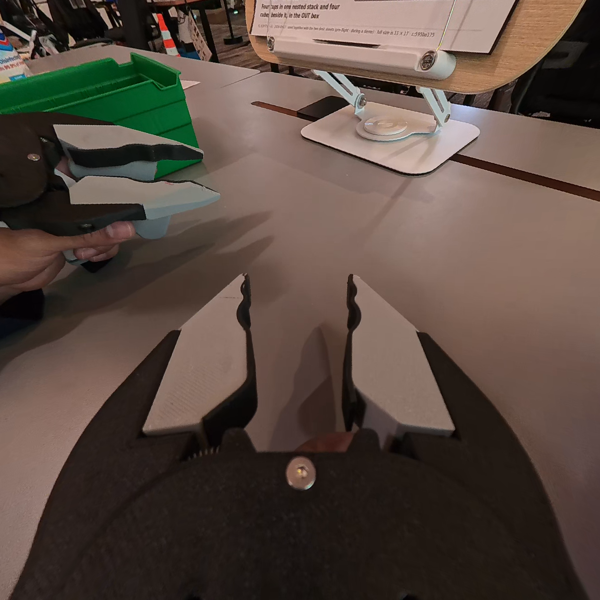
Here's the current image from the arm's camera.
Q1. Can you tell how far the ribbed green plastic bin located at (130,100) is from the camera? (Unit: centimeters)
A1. approx. 28.8 centimeters

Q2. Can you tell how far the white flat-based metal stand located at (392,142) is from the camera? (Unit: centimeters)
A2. approx. 35.6 centimeters

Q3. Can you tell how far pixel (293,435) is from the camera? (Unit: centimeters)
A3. approx. 15.5 centimeters

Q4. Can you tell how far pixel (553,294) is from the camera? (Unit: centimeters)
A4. approx. 19.6 centimeters

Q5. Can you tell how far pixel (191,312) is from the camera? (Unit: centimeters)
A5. approx. 21.7 centimeters

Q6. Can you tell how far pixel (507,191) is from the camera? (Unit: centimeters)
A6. approx. 27.6 centimeters

